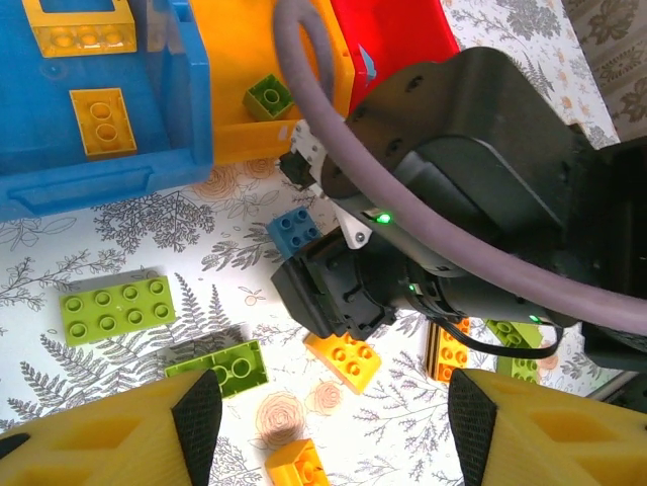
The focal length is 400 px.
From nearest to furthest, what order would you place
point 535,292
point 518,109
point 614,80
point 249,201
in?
1. point 535,292
2. point 518,109
3. point 249,201
4. point 614,80

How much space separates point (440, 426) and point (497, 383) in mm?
305

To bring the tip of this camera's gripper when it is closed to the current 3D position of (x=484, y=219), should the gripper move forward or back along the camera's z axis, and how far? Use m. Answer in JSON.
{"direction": "forward", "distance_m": 0.037}

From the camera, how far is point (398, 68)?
40.9 centimetres

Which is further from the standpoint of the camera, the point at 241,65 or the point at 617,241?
the point at 241,65

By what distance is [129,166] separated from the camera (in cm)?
23.8

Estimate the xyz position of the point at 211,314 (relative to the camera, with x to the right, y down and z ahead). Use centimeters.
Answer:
(-8.5, 5.2, 29.1)

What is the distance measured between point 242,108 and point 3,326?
231 mm

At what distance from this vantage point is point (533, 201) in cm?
11.5

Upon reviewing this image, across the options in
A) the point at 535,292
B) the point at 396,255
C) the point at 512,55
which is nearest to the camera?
the point at 535,292

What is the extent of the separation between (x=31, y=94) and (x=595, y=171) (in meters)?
0.342

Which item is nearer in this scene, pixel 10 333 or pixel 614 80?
pixel 10 333

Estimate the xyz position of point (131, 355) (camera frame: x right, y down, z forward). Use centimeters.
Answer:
(-13.2, 7.6, 26.4)

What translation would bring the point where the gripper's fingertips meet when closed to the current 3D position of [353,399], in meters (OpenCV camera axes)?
(0.020, 0.092, 0.226)

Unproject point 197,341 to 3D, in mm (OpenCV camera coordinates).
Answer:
(-93, 70, 282)

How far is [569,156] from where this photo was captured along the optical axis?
131 mm

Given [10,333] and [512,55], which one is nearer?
[10,333]

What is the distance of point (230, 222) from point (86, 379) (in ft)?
0.474

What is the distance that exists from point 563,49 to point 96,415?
71.8 cm

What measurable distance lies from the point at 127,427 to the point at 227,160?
0.811 feet

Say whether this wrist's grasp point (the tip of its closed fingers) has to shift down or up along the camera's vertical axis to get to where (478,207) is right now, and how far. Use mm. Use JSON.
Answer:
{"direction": "up", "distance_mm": 46}

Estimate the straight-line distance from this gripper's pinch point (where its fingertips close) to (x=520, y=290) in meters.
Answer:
0.050

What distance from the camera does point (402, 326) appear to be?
0.355m

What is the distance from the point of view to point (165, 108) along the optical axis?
285 mm

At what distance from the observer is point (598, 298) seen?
0.089 meters

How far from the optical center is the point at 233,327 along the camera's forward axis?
0.968ft

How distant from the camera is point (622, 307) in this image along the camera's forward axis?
0.088m
